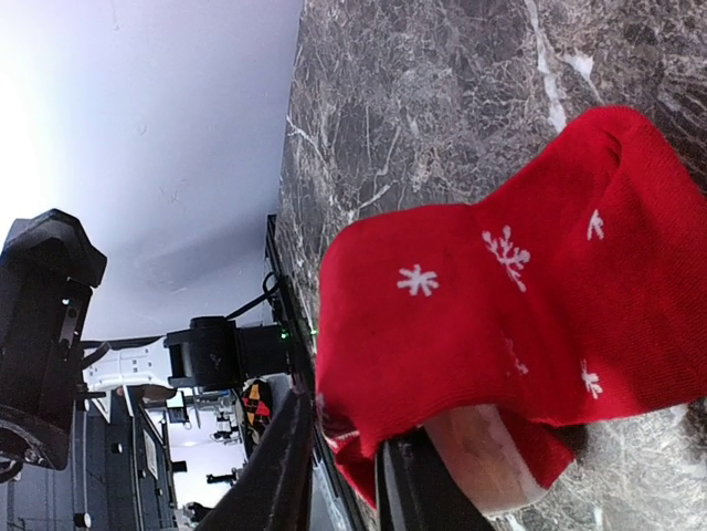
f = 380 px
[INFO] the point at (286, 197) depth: 45.7 cm
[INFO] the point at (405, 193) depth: 19.2 cm
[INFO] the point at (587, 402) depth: 8.5 cm
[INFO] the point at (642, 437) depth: 7.6 cm
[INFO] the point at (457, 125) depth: 14.6 cm
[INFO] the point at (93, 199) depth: 46.5 cm
